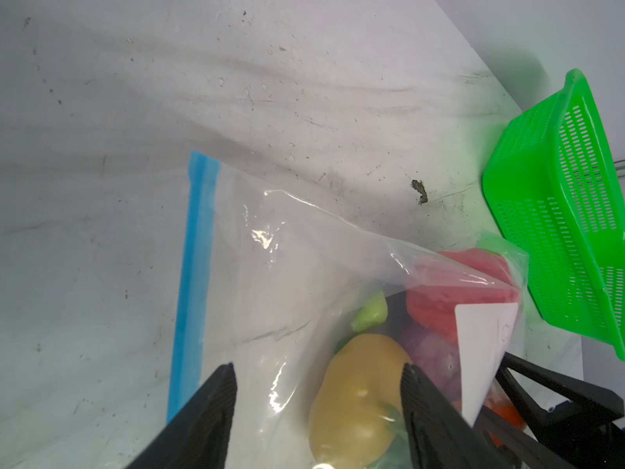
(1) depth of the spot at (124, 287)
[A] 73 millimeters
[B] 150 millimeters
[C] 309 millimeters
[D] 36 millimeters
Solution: B
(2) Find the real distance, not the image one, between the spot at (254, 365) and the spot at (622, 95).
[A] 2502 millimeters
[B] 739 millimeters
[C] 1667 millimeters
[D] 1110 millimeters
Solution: B
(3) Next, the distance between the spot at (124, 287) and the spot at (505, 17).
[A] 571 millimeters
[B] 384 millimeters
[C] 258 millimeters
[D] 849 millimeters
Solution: A
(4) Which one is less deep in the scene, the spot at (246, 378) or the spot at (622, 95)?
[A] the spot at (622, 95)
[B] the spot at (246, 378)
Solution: B
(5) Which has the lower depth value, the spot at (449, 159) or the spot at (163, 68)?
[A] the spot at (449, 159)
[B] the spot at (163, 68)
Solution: B
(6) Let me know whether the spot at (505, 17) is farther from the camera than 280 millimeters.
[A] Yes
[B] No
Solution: A
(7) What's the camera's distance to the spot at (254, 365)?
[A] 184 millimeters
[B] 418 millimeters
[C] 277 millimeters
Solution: A
